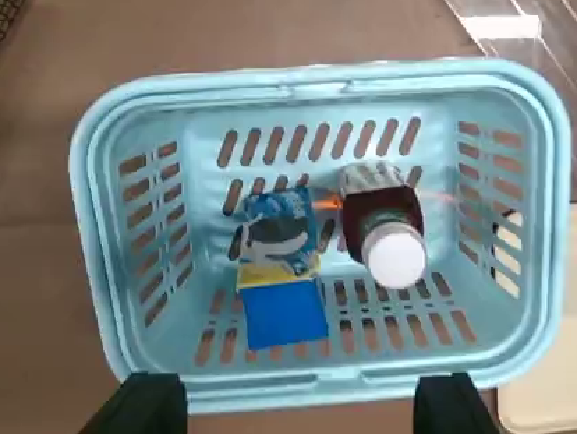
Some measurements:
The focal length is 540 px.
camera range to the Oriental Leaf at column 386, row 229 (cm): 34.0
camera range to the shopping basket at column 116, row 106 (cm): 32.7
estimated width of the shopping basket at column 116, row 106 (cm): 32.1
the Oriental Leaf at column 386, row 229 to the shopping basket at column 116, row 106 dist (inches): 7.2
